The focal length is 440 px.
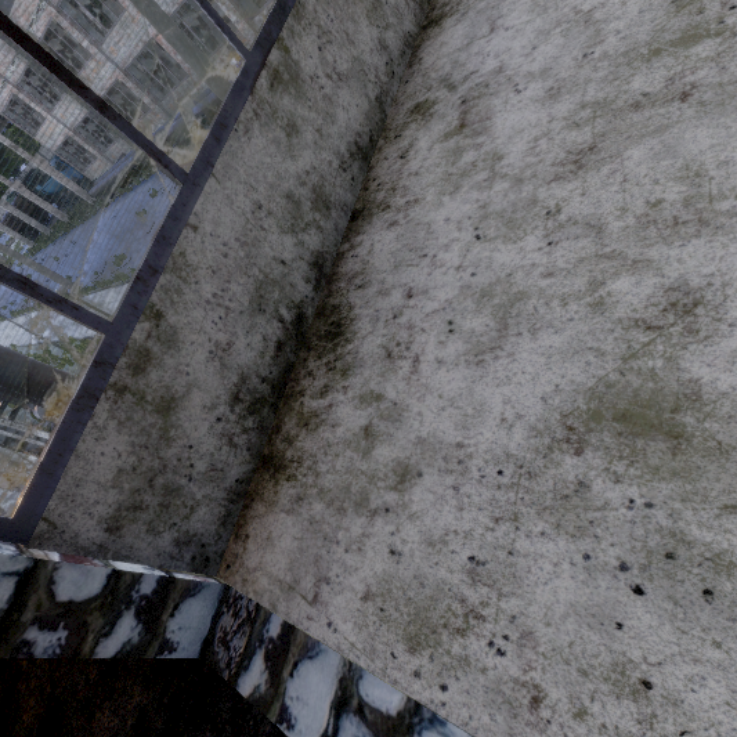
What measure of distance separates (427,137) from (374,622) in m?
2.38

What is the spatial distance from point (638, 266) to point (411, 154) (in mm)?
1499

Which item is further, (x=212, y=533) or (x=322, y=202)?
(x=322, y=202)

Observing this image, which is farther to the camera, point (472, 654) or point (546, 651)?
point (472, 654)

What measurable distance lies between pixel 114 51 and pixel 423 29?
2842 cm

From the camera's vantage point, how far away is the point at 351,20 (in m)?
2.62

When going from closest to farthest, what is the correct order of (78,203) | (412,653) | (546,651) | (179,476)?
(546,651) → (412,653) → (179,476) → (78,203)

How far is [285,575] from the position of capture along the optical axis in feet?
5.64

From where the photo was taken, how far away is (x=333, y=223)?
2.52m

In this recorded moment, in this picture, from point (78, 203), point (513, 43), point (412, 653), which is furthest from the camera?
point (78, 203)

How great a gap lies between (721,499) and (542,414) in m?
0.48

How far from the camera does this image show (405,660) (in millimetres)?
1310

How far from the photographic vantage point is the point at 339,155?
8.37 feet

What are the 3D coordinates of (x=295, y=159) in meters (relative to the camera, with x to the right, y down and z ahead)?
(-0.38, -1.06, 2.30)

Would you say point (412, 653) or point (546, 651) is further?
point (412, 653)

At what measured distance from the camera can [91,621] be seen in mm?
1452

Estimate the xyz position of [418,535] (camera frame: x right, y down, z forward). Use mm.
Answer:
(165, 566, 1474)

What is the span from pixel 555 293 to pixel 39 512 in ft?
6.34

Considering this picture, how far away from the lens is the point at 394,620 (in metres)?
1.39

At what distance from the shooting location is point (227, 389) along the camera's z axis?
1995mm

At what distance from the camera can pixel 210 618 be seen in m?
1.80

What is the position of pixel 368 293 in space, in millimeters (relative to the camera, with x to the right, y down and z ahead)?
(-5, -363, 2207)

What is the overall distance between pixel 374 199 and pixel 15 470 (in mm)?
3250
